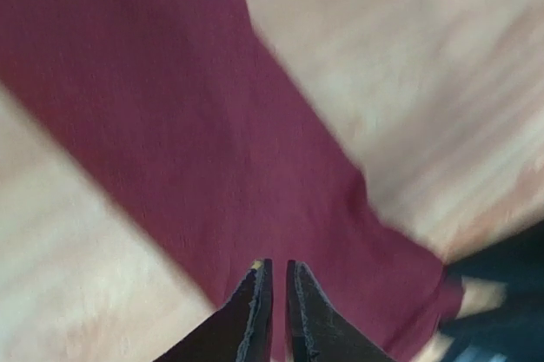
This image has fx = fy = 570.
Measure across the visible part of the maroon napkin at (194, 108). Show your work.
Physical span ~ 8.7 cm
Endpoints: (108, 192), (262, 43)
Span in pixels = sqrt((262 - 108)**2 + (192 - 43)**2) = 214 px
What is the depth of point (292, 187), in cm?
25.9
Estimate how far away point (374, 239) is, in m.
0.288
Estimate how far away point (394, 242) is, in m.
0.295
